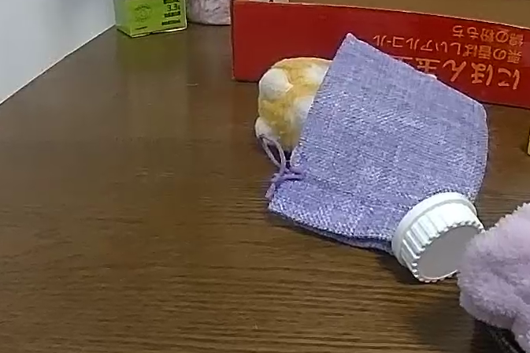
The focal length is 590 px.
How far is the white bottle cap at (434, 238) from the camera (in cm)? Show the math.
Actual size ≈ 3.9 cm
Opposite edges: (406, 267), (471, 203)
Size in the image = √((471 - 406)² + (267 - 203)²) = 91 px
Distance from the camera = focal length · actual size / size in the image = 590 · 3.9 / 91 = 25.3 cm
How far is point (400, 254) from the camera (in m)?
0.25
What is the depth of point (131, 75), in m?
0.51
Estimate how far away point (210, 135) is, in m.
0.39
